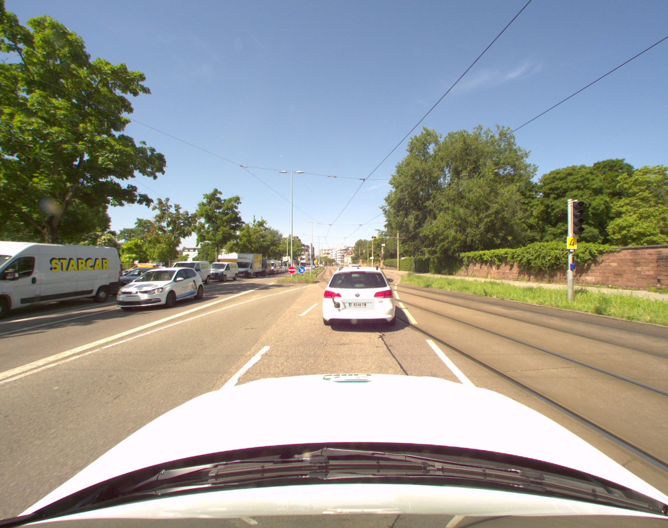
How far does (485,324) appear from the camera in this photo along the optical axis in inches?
268

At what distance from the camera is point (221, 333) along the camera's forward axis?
21.7 feet

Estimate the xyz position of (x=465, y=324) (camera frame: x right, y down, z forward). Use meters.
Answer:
(3.16, 1.41, 7.03)

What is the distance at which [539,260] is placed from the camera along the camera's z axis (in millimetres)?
19060

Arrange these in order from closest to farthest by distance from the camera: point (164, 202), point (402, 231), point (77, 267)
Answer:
point (77, 267) → point (164, 202) → point (402, 231)

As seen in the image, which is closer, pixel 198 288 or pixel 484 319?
pixel 484 319

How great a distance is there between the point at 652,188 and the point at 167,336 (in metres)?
80.8

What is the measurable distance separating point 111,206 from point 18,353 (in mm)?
18829

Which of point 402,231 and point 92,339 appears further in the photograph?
point 402,231

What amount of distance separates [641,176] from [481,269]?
46068 millimetres

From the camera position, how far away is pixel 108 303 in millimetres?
13169

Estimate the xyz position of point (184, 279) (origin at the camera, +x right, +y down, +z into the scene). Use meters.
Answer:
(-5.97, 0.63, 12.09)

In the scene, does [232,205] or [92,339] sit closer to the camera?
[92,339]

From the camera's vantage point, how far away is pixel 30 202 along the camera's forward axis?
12.6 m

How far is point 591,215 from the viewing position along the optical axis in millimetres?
56179

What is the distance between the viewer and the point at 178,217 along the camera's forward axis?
999 inches

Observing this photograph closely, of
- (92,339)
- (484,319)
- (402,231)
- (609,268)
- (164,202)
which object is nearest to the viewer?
(92,339)

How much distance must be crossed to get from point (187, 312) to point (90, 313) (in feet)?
12.1

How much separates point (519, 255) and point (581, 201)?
48.2 m

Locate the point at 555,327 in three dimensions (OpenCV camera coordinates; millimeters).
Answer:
(4896, 1383, 6426)

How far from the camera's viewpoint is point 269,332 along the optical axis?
676cm

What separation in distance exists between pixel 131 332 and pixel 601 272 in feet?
67.3

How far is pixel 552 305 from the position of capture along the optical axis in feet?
31.0
